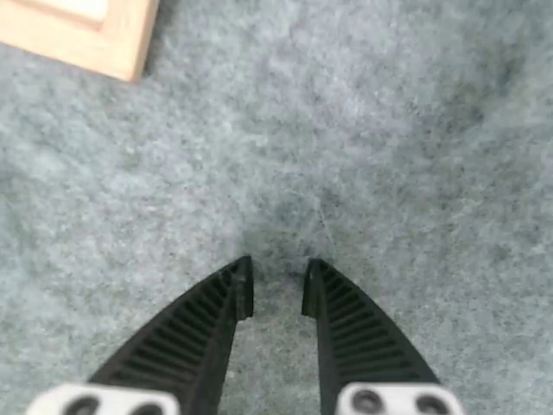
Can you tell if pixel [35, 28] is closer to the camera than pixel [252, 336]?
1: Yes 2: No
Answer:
1
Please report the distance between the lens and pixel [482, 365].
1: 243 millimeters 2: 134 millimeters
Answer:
2
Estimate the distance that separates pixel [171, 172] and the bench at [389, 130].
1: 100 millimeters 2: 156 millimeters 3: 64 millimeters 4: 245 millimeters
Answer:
3
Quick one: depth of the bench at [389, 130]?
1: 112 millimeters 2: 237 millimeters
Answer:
1
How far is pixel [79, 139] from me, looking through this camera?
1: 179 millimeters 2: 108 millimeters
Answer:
2
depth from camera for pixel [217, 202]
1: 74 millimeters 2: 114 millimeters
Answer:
2
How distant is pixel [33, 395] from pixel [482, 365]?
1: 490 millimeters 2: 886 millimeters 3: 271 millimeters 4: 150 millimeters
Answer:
4
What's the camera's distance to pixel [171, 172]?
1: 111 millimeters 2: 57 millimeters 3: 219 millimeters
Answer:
1
